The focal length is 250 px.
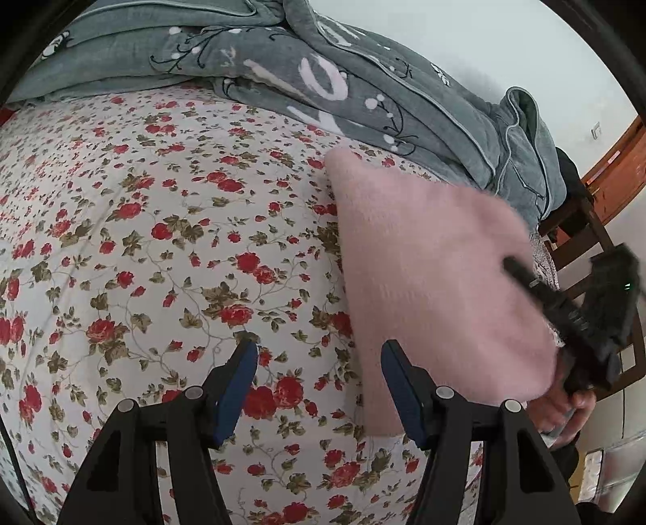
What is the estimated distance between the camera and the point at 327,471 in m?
0.132

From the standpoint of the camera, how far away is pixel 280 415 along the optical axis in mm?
140

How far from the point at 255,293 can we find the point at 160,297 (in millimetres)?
71

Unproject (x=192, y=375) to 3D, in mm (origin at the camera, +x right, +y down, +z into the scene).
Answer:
(-78, 58, 131)

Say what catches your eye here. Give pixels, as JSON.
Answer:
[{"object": "fuzzy pale pink knitted garment", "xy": [428, 275]}]

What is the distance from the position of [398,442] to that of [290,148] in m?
0.354

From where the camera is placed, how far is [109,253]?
0.141 meters

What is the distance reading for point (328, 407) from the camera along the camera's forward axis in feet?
0.505

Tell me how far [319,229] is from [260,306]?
10.7cm

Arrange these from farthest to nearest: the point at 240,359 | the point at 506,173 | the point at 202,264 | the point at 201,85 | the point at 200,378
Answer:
the point at 506,173 > the point at 201,85 > the point at 202,264 > the point at 200,378 > the point at 240,359

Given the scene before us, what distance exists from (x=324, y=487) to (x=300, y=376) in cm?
8.4

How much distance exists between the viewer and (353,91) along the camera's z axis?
1.042ft

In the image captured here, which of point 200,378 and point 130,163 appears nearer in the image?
point 200,378

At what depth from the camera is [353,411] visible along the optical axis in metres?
0.159

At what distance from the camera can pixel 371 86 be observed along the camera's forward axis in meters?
0.319

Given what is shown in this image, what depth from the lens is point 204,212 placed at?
197 mm

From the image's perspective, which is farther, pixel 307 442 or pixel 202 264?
pixel 202 264

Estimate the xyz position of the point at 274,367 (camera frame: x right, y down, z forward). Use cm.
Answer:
(-2.9, 5.7, 15.5)
